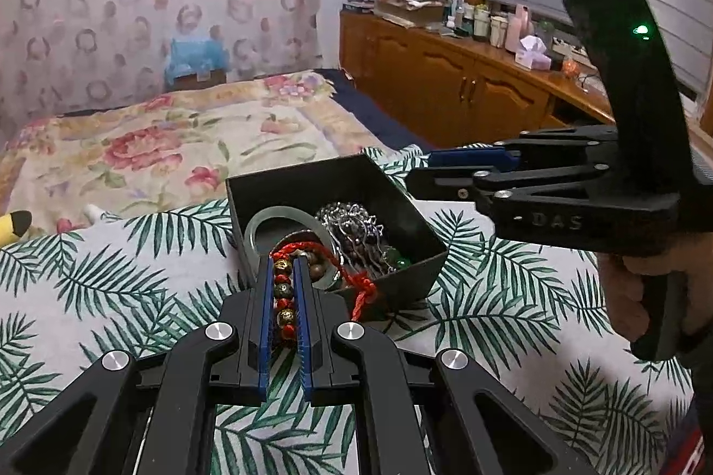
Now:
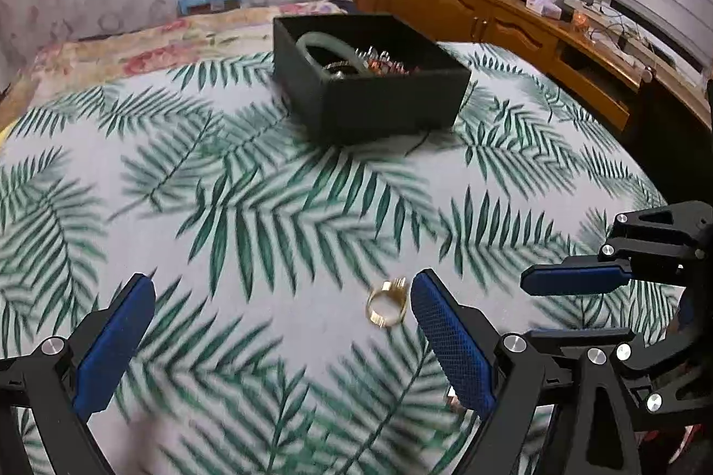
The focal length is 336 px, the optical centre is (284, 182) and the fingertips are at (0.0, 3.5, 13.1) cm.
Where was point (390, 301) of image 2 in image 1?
out of view
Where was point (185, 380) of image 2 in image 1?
out of view
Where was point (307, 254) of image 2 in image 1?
[252, 472]
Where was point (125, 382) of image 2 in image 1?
out of view
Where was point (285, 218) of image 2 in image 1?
[233, 436]
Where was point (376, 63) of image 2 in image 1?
[345, 223]
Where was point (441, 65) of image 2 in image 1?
[413, 239]
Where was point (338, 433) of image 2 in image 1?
out of view
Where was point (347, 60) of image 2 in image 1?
[310, 227]
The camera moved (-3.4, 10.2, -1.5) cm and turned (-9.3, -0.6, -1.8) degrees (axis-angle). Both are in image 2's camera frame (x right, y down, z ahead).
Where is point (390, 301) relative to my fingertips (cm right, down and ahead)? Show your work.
In image 1: out of view, so can't triangulate
Depth by eye ~ 15.8 cm
Right of the camera ~ 5.4 cm
Down from the camera ~ 6.0 cm
From the fingertips = (right, down, depth) - fingertips = (5.4, 6.0, 15.8) - (0.0, 3.5, 13.1) = (5.4, 2.5, 2.7) cm
Between the fingers? no
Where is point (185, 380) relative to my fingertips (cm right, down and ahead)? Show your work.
In image 1: out of view, so can't triangulate
Depth by eye ~ 12.8 cm
Right of the camera ~ -4.5 cm
Down from the camera ~ 8.9 cm
From the fingertips = (right, down, depth) - fingertips = (-4.5, 8.9, 12.8) - (0.0, 3.5, 13.1) = (-4.5, 5.4, -0.3) cm
Between the fingers? no
